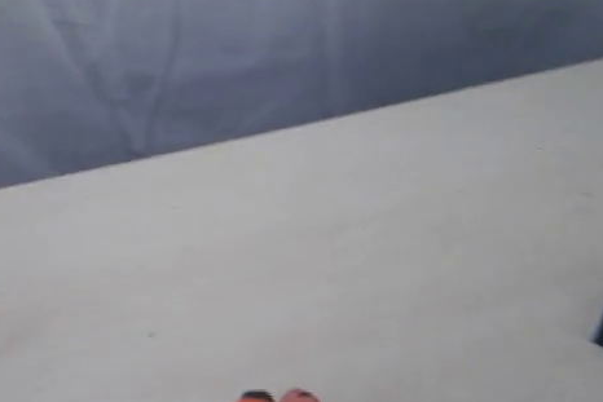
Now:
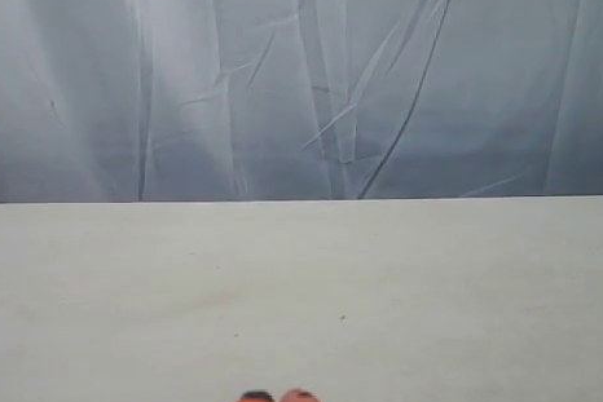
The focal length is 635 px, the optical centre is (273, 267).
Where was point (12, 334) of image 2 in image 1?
out of view
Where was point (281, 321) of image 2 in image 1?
[74, 350]
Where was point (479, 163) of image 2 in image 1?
[260, 75]
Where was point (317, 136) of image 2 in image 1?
[79, 78]
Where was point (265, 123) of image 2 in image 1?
[13, 73]
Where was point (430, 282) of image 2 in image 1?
[224, 257]
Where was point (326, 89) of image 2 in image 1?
[74, 24]
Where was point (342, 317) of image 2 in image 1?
[139, 328]
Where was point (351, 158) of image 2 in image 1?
[124, 94]
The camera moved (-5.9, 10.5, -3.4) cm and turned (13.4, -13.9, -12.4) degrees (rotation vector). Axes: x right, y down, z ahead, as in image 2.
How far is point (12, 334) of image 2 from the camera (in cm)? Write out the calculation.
Match in image 1: out of view, so can't triangulate
Estimated depth: about 47.2 cm
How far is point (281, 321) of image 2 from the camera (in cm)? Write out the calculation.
Match in image 1: (74, 350)
Lens distortion: small
Without the rotation = (74, 350) rotated by (-13.4, 13.9, 12.4) degrees = (199, 471)
Disparity in y = 471 - 321 = 150 px
Pixels from centre = 471 - 267 = 204 px
Depth = (focal length * move down - pixels from centre * move ahead) / disparity = (635 * 10.5 - 204 * (-3.4)) / 150 = (6667.5 - (-693.6)) / 150 = 7361.1 / 150 = 49.1 cm
